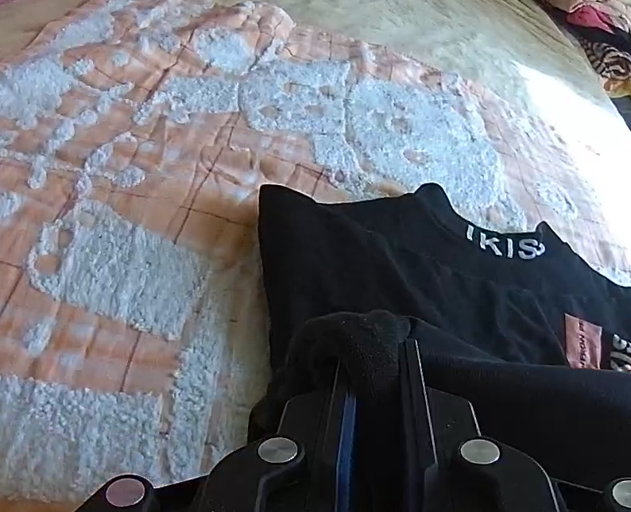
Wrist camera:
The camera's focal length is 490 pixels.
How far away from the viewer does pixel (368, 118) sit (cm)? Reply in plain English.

47.5 cm from the camera.

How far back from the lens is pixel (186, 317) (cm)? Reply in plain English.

Pixel (186, 317) sits about 26.6 cm away.

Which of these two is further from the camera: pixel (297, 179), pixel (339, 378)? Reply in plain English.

Pixel (297, 179) is the farther one.

